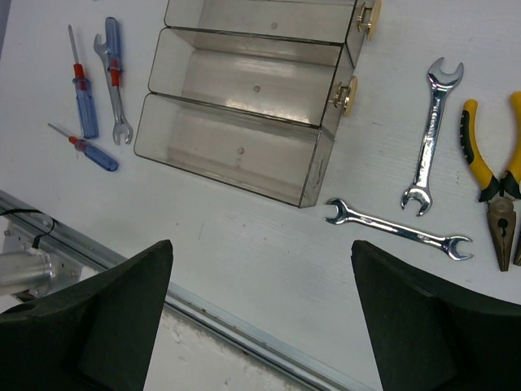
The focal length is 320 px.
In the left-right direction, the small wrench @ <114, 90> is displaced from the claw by 221 millimetres left.
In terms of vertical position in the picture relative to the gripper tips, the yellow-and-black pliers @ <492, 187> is further up.
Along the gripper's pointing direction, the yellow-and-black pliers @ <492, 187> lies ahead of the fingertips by 116 millimetres.
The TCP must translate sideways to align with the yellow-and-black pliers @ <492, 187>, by 212 millimetres right.
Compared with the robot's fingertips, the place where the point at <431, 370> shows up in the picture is lower.
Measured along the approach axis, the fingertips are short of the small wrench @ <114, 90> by 360 millimetres.
